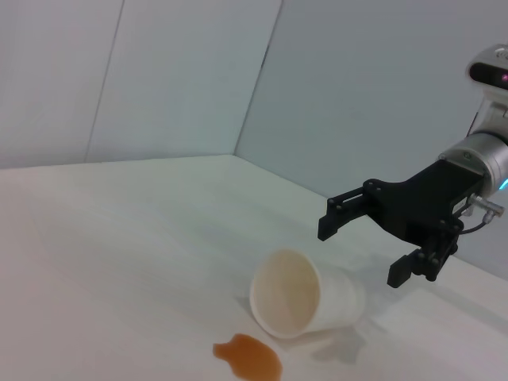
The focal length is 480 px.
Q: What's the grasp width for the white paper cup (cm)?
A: 6.2
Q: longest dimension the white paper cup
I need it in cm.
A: 10.3
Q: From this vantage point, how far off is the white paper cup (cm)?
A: 40.1
